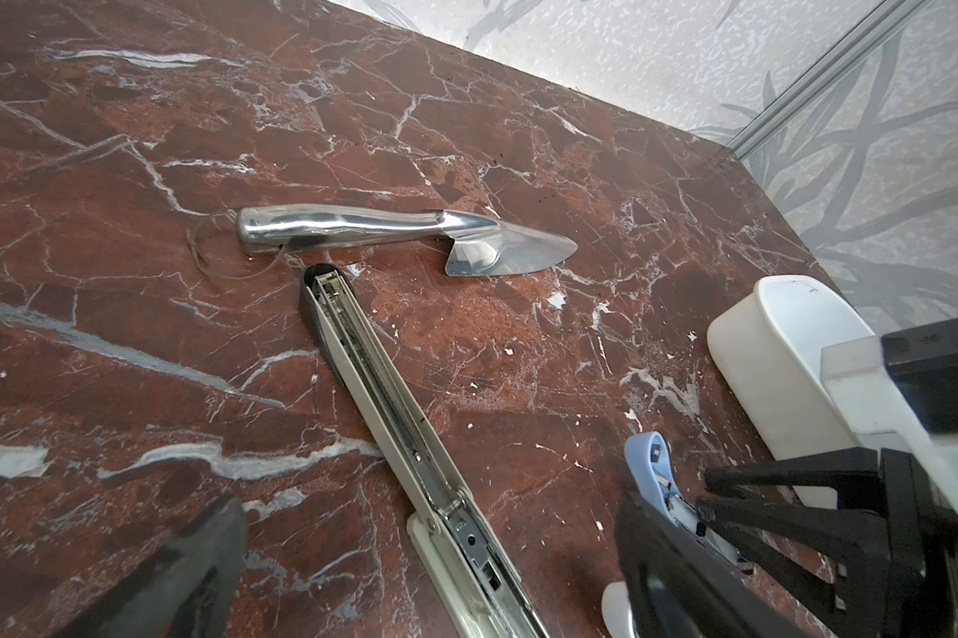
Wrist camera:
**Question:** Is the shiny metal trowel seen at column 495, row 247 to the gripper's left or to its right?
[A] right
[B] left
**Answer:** [A]

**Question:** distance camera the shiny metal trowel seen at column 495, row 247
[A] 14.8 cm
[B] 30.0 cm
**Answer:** [B]

